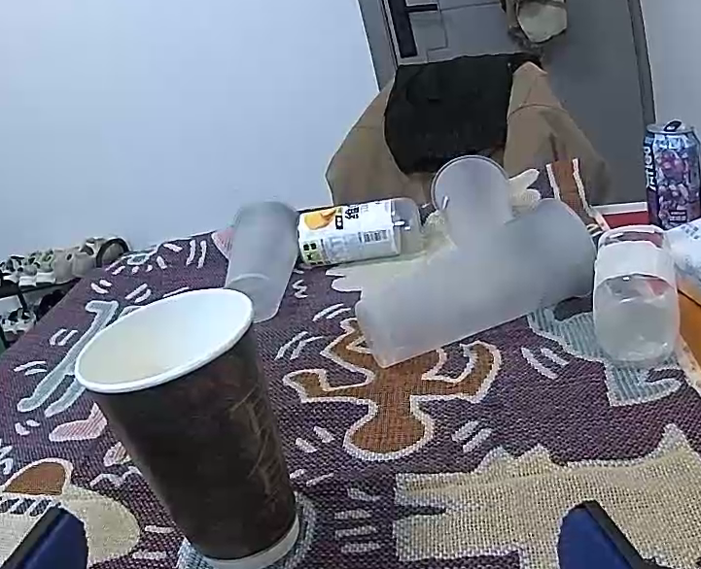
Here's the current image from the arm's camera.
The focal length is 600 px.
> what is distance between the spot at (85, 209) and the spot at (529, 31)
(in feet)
5.5 feet
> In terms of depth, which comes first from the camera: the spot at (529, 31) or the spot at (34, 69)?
the spot at (529, 31)
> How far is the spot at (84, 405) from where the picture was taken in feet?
1.6 feet
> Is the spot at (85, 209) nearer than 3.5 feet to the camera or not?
no
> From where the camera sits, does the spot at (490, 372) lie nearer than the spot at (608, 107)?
yes
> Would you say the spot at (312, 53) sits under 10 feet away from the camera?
yes
